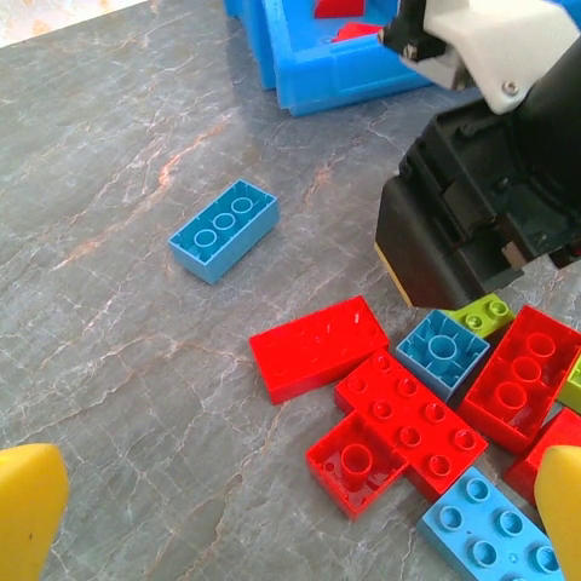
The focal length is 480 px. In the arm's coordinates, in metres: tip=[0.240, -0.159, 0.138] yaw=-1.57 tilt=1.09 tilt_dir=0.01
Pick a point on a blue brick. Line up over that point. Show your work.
Blue brick: pixel (223, 233)
Going straight down, the gripper lands at: (312, 558)
Error right in the image ≈ -0.049 m
Error up in the image ≈ 0.165 m
Image right, in the arm's axes = (cos(yaw), sin(yaw)) = (cos(-1.57), sin(-1.57)) = (0.001, -1.000)
Image up, in the arm's axes = (-sin(yaw), cos(yaw)) = (1.000, 0.001)
Move = error right × image right + error up × image up = -0.049 × (0.001, -1.000) + 0.165 × (1.000, 0.001) = (0.165, 0.049) m
New position = tip + move = (0.240, -0.159) + (0.165, 0.049) = (0.405, -0.110) m
Distance to move = √(0.165² + 0.049²) = 0.172 m
Lined up before the move (within 0.02 m)? 0.172 ≥ 0.02, so no
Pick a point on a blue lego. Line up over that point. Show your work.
Blue lego: pixel (441, 351)
Going straight down, the gripper lands at: (312, 558)
Error right in the image ≈ 0.065 m
Error up in the image ≈ 0.087 m
Image right, in the arm's axes = (cos(yaw), sin(yaw)) = (cos(-1.57), sin(-1.57)) = (0.001, -1.000)
Image up, in the arm's axes = (-sin(yaw), cos(yaw)) = (1.000, 0.001)
Move = error right × image right + error up × image up = 0.065 × (0.001, -1.000) + 0.087 × (1.000, 0.001) = (0.087, -0.065) m
New position = tip + move = (0.240, -0.159) + (0.087, -0.065) = (0.327, -0.224) m
Distance to move = √(0.087² + (-0.065)²) = 0.109 m
Lined up before the move (within 0.02 m)? 0.109 ≥ 0.02, so no
